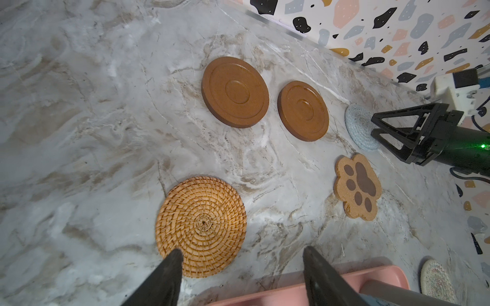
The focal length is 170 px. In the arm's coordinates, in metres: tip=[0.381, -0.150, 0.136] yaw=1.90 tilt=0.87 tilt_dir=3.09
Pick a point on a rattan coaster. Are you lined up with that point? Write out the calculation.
Rattan coaster: at (201, 225)
Spot straight below the gripper: (201, 237)
Offset right in the picture ≈ -0.002 m
Offset up in the picture ≈ 0.013 m
Picture right, in the arm's axes = (cos(yaw), sin(yaw)) = (cos(1.90), sin(1.90)) = (-0.323, 0.946)
Picture up, in the arm's axes = (-sin(yaw), cos(yaw)) = (-0.946, -0.323)
Move = offset right * picture right + offset up * picture up = -0.002 * (-0.323, 0.946) + 0.013 * (-0.946, -0.323) = (-0.012, -0.006) m
Goal = tip + move = (0.381, -0.150) + (-0.012, -0.006) = (0.369, -0.156) m
Distance to move = sqrt((-0.012)^2 + (-0.006)^2) = 0.013 m
Lined up (within 0.02 m)? 0.013 < 0.02, so yes
